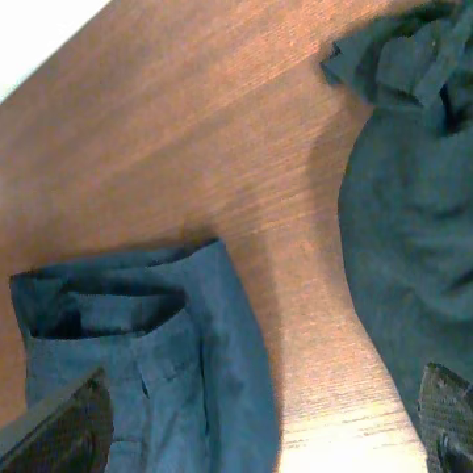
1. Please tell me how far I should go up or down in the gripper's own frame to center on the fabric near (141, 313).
down by 136 mm
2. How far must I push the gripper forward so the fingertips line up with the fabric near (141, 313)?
roughly 214 mm
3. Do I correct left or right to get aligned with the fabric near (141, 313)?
left
